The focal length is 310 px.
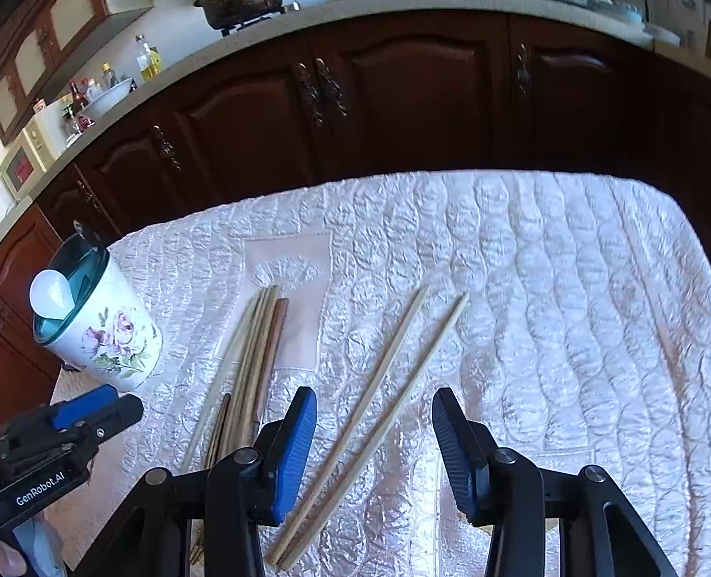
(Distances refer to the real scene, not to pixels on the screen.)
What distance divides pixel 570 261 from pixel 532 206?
6.0 centimetres

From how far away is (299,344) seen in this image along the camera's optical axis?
24.5 centimetres

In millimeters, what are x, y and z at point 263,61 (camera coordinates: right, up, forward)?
(-194, 476, 505)

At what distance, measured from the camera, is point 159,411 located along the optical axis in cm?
23.0

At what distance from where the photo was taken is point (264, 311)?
10.75 inches

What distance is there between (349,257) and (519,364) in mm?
168

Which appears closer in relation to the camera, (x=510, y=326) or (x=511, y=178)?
(x=510, y=326)

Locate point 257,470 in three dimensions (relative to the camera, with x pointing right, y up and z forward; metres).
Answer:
(-0.026, -0.046, 0.068)

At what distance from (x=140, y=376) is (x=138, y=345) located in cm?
3.6

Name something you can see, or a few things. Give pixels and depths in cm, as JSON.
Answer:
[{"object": "chopsticks", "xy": [391, 412], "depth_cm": 19.2}]

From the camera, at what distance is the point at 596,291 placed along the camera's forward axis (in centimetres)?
20.4

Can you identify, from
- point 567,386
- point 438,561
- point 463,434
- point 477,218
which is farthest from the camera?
point 477,218

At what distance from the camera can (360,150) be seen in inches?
26.19

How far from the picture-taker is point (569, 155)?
579mm

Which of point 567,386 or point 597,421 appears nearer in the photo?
point 597,421

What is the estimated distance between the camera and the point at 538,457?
0.475 ft

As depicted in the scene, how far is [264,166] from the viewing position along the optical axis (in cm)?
70.3

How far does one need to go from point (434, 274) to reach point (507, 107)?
539 millimetres
